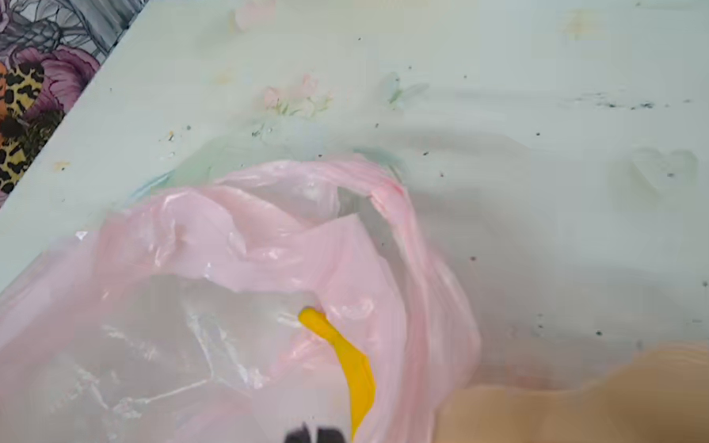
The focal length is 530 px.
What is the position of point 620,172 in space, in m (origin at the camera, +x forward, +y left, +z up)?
(0.352, -0.167, 0.031)

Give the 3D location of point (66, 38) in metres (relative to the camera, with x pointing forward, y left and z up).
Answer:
(0.647, 0.377, 0.223)

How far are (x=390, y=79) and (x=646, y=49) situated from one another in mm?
189

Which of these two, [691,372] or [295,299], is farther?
[295,299]

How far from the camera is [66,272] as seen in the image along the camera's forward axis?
264 mm

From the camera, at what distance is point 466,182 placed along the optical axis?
38.3cm

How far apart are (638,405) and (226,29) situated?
0.498m

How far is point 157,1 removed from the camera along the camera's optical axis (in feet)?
2.136

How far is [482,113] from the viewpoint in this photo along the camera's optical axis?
40.6 cm

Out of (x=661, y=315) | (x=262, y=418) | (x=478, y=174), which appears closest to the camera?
(x=661, y=315)

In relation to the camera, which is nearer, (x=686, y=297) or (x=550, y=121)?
(x=686, y=297)

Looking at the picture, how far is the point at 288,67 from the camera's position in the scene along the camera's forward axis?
503 millimetres

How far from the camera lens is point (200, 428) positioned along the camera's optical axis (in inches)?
14.04

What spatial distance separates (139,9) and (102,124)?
0.219 m

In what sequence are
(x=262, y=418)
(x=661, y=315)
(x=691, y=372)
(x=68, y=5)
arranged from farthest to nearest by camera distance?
(x=68, y=5)
(x=262, y=418)
(x=661, y=315)
(x=691, y=372)

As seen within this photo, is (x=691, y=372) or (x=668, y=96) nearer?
(x=691, y=372)

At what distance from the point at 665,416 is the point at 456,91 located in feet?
0.836

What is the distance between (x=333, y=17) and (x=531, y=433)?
0.395 m

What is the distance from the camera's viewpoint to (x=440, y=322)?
251mm

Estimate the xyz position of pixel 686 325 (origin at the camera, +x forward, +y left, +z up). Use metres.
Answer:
(0.303, -0.173, -0.049)

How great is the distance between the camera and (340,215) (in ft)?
0.991

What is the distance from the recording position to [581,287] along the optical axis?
12.87 inches

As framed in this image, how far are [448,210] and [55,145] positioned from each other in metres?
0.446
